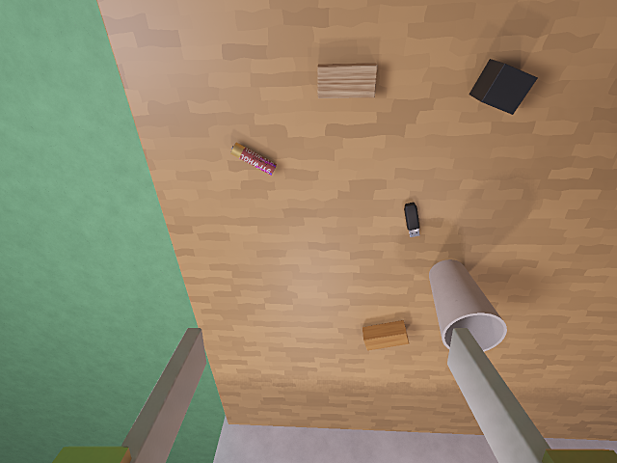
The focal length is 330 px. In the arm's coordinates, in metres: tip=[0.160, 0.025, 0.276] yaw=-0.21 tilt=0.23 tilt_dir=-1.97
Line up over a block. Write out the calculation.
Block: pixel (347, 80)
Spot straight below the gripper: (328, 134)
Gap right in the image ≈ 0.016 m
Gap up in the image ≈ 0.056 m
Image right, in the arm's axes = (cos(yaw), sin(yaw)) = (cos(-0.21), sin(-0.21)) = (0.978, -0.208)
Image up, in the arm's axes = (-sin(yaw), cos(yaw)) = (0.208, 0.978)
Move = gap right · image right + gap up · image up = 0.016 · (0.978, -0.208) + 0.056 · (0.208, 0.978) = (0.027, 0.051) m
Target = tip + move = (0.160, 0.025) + (0.027, 0.051) = (0.187, 0.076) m
Length of the move = √(0.027² + 0.051²) = 0.058 m
Lined up before moving (within 0.02 m)? 0.058 ≥ 0.02, so no
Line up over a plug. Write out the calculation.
Plug: pixel (412, 219)
Spot straight below the gripper: (328, 134)
Gap right in the image ≈ 0.102 m
Gap up in the image ≈ -0.099 m
Image right, in the arm's axes = (cos(yaw), sin(yaw)) = (cos(-0.21), sin(-0.21)) = (0.978, -0.208)
Image up, in the arm's axes = (-sin(yaw), cos(yaw)) = (0.208, 0.978)
Move = gap right · image right + gap up · image up = 0.102 · (0.978, -0.208) + (-0.099) · (0.208, 0.978) = (0.079, -0.118) m
Target = tip + move = (0.160, 0.025) + (0.079, -0.118) = (0.239, -0.093) m
Length of the move = √(0.079² + (-0.118)²) = 0.142 m
Lined up before moving (within 0.02 m)? 0.142 ≥ 0.02, so no
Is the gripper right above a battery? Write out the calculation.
Battery: pixel (253, 158)
Spot straight below the gripper: (328, 134)
Gap right in the image ≈ -0.082 m
Gap up in the image ≈ -0.023 m
Image right, in the arm's axes = (cos(yaw), sin(yaw)) = (cos(-0.21), sin(-0.21)) = (0.978, -0.208)
Image up, in the arm's axes = (-sin(yaw), cos(yaw)) = (0.208, 0.978)
Move = gap right · image right + gap up · image up = -0.082 · (0.978, -0.208) + (-0.023) · (0.208, 0.978) = (-0.085, -0.005) m
Target = tip + move = (0.160, 0.025) + (-0.085, -0.005) = (0.075, 0.020) m
Length of the move = √((-0.085)² + (-0.005)²) = 0.085 m
Lined up (within 0.02 m)? 0.085 ≥ 0.02, so no
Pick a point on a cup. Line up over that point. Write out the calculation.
Cup: pixel (462, 303)
Spot straight below the gripper: (328, 134)
Gap right in the image ≈ 0.151 m
Gap up in the image ≈ -0.160 m
Image right, in the arm's axes = (cos(yaw), sin(yaw)) = (cos(-0.21), sin(-0.21)) = (0.978, -0.208)
Image up, in the arm's axes = (-sin(yaw), cos(yaw)) = (0.208, 0.978)
Move = gap right · image right + gap up · image up = 0.151 · (0.978, -0.208) + (-0.160) · (0.208, 0.978) = (0.114, -0.188) m
Target = tip + move = (0.160, 0.025) + (0.114, -0.188) = (0.274, -0.163) m
Length of the move = √(0.114² + (-0.188)²) = 0.220 m
Lined up before moving (within 0.02 m)? 0.220 ≥ 0.02, so no
